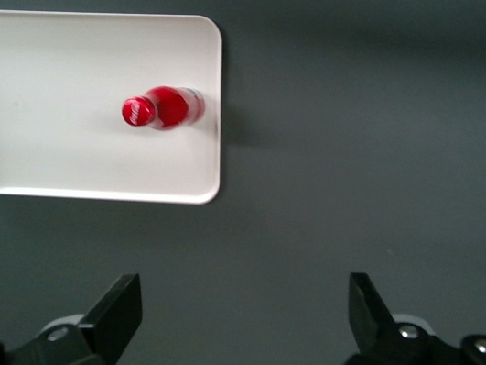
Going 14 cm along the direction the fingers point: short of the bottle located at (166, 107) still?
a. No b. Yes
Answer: b.
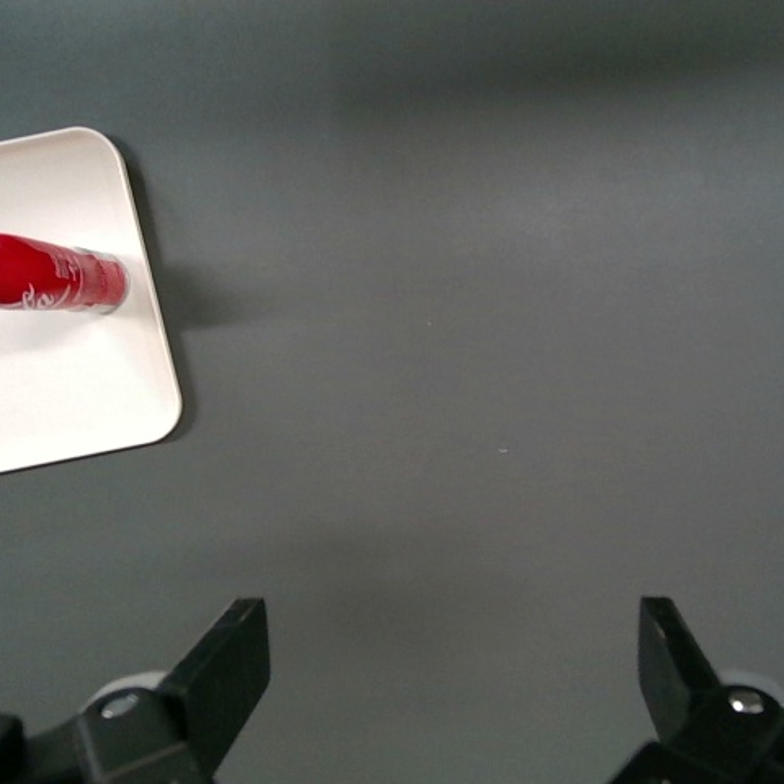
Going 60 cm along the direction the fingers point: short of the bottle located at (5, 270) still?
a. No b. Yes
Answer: a.
